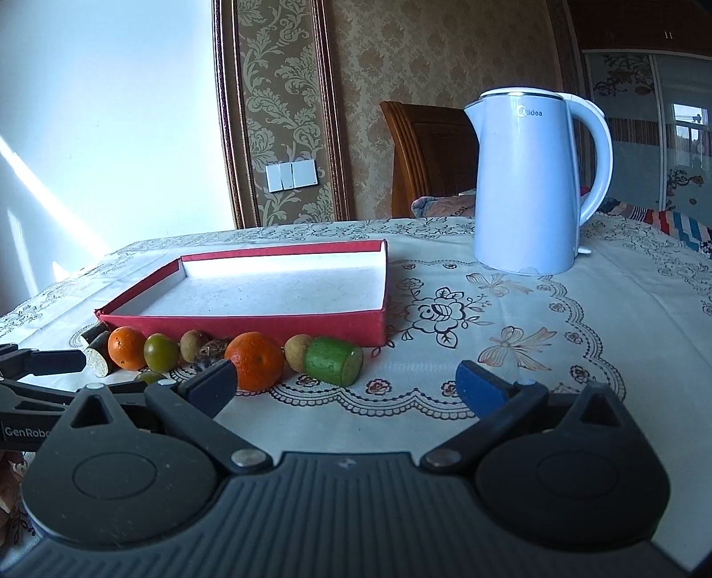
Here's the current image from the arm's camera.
the spot at pixel (596, 295) depth - 28.5cm
the spot at pixel (377, 292) camera depth - 35.4cm
greater camera distance (the spot at pixel (192, 296), the spot at pixel (478, 430)) - the spot at pixel (192, 296)
estimated depth of the spot at pixel (607, 317) - 24.4cm
the spot at pixel (555, 275) ↔ the spot at pixel (377, 292) distance - 22.3cm
Euclidean the spot at pixel (478, 430)–the spot at pixel (259, 121) - 108.0cm
